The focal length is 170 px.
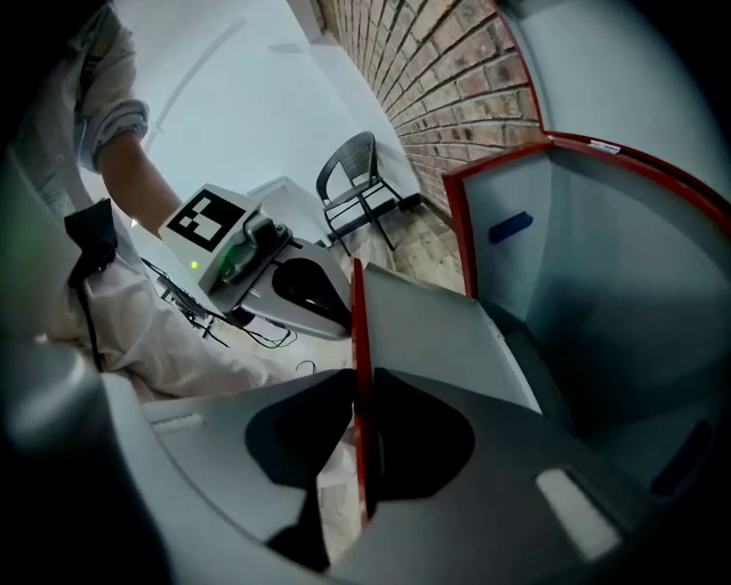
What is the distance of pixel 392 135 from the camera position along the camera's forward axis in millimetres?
958

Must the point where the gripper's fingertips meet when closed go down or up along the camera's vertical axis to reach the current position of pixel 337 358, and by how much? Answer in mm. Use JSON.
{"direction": "down", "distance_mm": 279}

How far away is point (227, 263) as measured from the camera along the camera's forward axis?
12.2 centimetres

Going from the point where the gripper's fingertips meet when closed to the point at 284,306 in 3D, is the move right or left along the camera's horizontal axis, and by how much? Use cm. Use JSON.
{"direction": "left", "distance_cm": 6.1}

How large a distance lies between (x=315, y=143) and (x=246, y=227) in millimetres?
1367

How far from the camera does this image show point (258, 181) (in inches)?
46.19

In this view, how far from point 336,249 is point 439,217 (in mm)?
902

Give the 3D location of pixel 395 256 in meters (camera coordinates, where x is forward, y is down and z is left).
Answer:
(1.007, -0.174, -0.177)

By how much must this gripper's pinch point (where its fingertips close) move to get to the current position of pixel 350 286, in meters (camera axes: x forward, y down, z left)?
(0.055, -0.052, 0.008)

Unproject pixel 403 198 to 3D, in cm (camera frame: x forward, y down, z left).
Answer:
(128.3, -70.5, -30.3)

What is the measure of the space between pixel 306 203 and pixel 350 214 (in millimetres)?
394

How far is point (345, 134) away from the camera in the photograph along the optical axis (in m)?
0.984

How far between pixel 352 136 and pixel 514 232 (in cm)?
130.4

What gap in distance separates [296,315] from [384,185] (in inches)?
47.92

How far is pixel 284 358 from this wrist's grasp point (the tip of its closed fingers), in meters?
1.014

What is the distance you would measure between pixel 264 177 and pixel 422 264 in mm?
1408

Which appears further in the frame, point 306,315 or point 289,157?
point 289,157

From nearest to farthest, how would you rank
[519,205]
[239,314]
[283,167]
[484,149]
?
[239,314], [519,205], [484,149], [283,167]

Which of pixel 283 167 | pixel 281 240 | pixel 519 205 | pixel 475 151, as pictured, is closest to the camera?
pixel 281 240

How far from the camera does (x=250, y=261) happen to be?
132mm

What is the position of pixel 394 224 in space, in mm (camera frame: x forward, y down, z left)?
(1272, -471, -219)

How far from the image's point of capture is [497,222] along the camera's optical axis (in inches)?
7.60

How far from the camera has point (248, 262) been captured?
130 millimetres

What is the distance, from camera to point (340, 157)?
1.077 meters

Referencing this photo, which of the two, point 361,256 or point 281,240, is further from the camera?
point 361,256

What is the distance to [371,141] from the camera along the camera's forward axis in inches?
31.10
